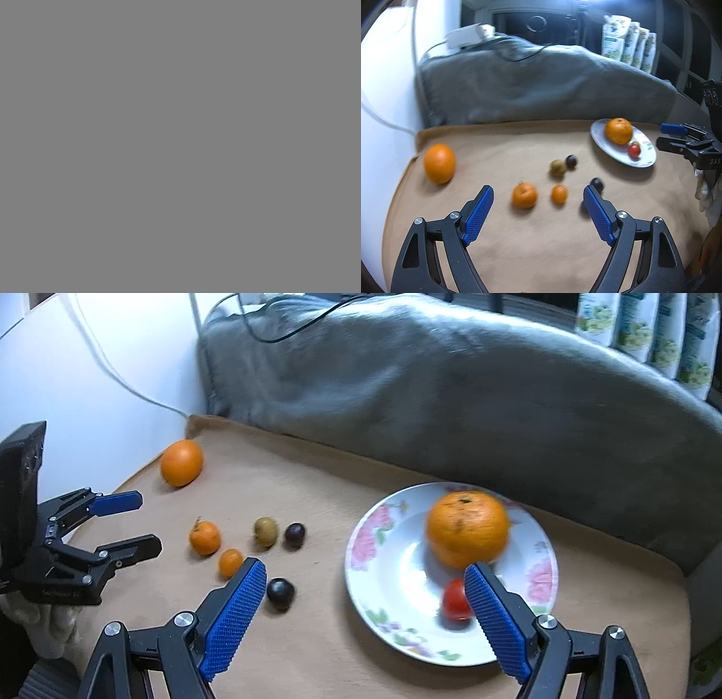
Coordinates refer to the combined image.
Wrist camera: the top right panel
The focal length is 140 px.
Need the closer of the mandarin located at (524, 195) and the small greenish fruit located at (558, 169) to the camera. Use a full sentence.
Checking the mandarin located at (524, 195) against the small greenish fruit located at (558, 169), the one with less depth is the mandarin.
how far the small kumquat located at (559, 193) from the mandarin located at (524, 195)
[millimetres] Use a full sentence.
Measured in 3D, the distance from the small kumquat located at (559, 193) to the mandarin located at (524, 195) is 51 millimetres.
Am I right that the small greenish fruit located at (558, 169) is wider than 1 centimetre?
Yes.
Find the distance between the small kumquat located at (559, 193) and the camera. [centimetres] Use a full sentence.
The distance from the camera to the small kumquat located at (559, 193) is 19.2 centimetres.
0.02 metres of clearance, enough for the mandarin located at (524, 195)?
No.
